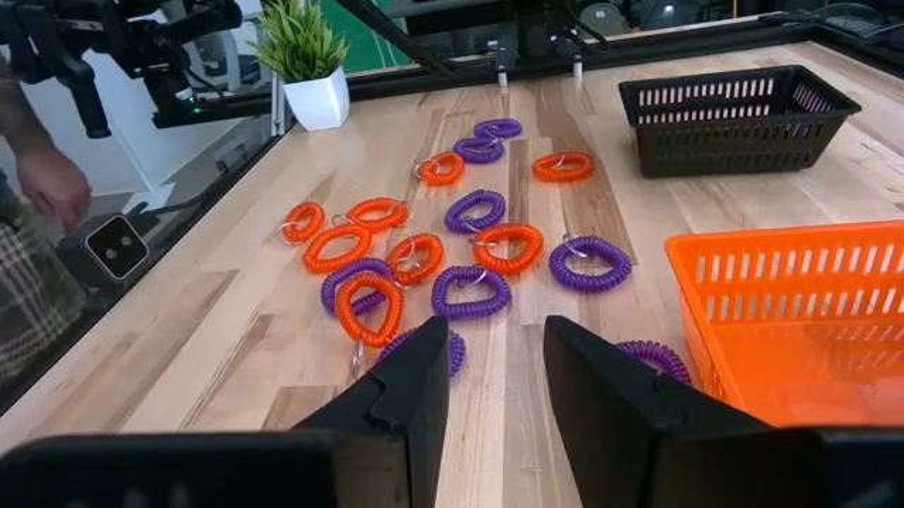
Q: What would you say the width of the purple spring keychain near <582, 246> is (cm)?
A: About 5.2 centimeters.
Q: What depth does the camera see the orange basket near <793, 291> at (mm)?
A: About 237 millimeters.
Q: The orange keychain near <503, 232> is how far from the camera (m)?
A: About 0.350 meters.
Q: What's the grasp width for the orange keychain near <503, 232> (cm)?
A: About 4.9 centimeters.
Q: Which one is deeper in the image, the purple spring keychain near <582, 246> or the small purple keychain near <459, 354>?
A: The purple spring keychain.
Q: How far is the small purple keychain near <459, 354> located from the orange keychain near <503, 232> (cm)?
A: About 12.0 centimeters.
